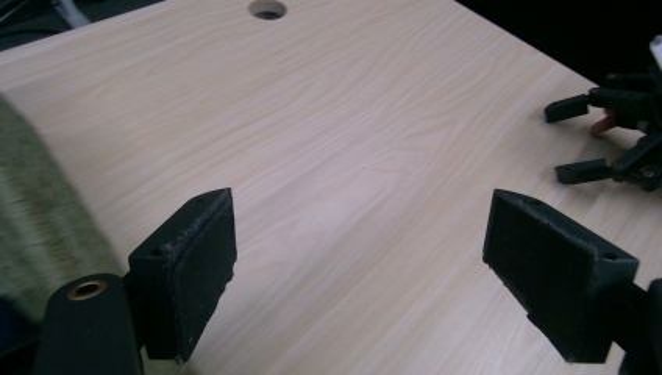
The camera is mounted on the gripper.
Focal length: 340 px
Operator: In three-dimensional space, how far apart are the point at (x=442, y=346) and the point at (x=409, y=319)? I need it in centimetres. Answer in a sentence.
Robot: The direct distance between the point at (x=442, y=346) and the point at (x=409, y=319) works out to 2.9 cm.
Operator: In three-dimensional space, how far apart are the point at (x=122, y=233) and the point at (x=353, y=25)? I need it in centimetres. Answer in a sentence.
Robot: The direct distance between the point at (x=122, y=233) and the point at (x=353, y=25) works out to 36.2 cm.
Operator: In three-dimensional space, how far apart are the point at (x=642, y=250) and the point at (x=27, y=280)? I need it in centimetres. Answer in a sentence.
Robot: The direct distance between the point at (x=642, y=250) and the point at (x=27, y=280) works out to 44.0 cm.
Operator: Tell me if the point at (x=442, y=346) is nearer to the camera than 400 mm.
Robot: Yes.
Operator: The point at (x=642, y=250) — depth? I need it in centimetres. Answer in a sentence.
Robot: The camera is separated from the point at (x=642, y=250) by 30.9 cm.
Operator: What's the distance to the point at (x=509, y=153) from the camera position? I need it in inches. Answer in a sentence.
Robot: The camera is separated from the point at (x=509, y=153) by 14.0 in.
